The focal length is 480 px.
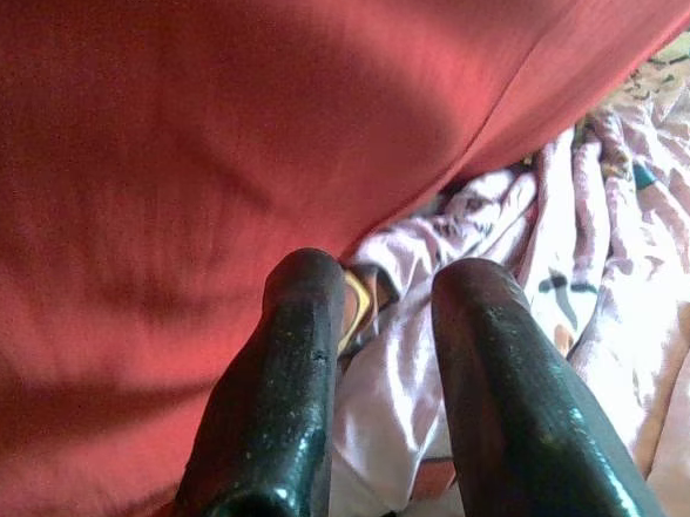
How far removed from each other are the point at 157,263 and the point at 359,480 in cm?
24.9

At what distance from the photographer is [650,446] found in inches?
13.29

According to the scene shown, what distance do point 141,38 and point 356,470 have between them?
0.292 m

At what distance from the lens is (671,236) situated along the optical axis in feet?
1.839

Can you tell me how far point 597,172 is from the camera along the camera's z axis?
60.5 centimetres

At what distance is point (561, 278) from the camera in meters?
0.408

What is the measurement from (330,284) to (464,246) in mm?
319

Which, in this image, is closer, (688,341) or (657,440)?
(657,440)

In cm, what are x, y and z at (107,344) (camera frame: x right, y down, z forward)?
(-6.1, 2.2, 12.1)

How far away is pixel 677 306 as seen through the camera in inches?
17.29

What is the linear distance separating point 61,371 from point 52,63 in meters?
0.073

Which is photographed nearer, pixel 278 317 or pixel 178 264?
pixel 278 317

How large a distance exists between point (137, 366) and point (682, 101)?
1.033 metres

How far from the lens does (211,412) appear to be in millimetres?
62

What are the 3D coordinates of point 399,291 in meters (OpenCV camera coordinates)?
(0.040, 0.024, 0.346)

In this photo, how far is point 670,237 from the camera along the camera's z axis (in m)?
0.557

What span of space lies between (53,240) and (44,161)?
0.018 metres

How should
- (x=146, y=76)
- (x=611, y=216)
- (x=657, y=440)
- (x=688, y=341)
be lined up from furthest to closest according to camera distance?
(x=611, y=216) → (x=688, y=341) → (x=657, y=440) → (x=146, y=76)

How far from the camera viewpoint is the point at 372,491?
0.318 meters

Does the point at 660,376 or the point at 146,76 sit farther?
the point at 660,376

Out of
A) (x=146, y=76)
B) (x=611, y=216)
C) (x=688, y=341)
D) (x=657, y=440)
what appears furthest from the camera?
(x=611, y=216)

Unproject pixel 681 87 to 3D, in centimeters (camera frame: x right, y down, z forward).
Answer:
(64.0, -32.6, 88.0)

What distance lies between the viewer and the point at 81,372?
0.389 ft
